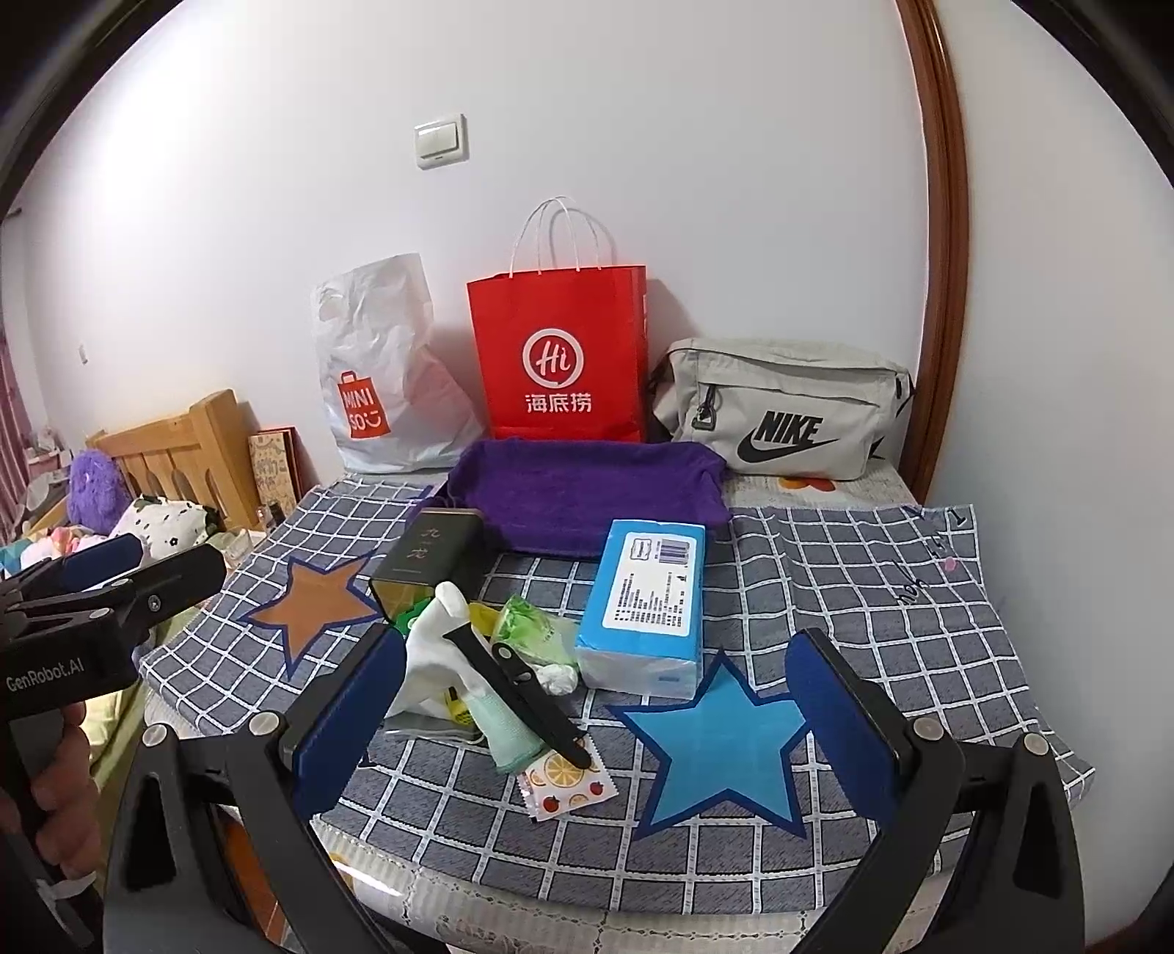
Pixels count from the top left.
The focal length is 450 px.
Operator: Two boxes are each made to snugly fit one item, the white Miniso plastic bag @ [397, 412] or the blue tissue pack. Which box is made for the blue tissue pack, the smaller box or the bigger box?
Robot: The smaller box
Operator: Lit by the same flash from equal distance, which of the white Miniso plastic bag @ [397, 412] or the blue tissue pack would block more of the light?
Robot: The white Miniso plastic bag
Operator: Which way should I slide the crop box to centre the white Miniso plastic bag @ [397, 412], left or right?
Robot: Left
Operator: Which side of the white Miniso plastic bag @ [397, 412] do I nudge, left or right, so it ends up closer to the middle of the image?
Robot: Left
